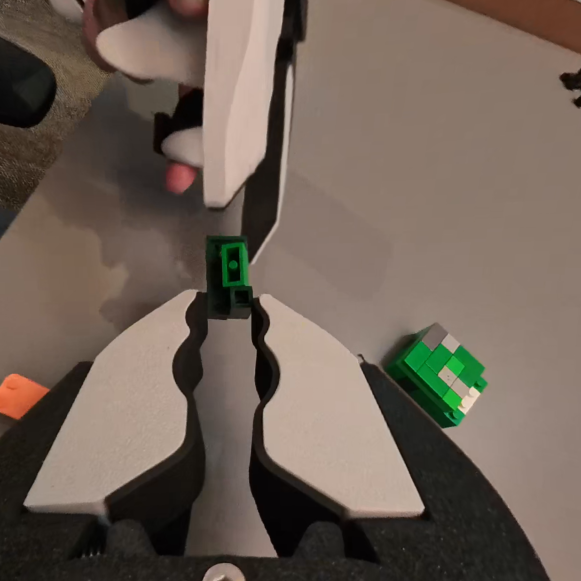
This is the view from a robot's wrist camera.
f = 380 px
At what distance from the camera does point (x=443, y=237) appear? Its depth is about 0.261 metres.
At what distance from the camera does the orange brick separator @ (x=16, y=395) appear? Its depth is about 0.132 metres.
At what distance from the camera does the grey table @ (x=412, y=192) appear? Its depth is about 0.271 metres.
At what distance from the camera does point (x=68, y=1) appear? Its depth is about 0.158 metres.
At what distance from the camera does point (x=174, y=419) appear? Its depth is about 0.073 metres.
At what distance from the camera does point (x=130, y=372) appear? Its depth is about 0.083 metres.
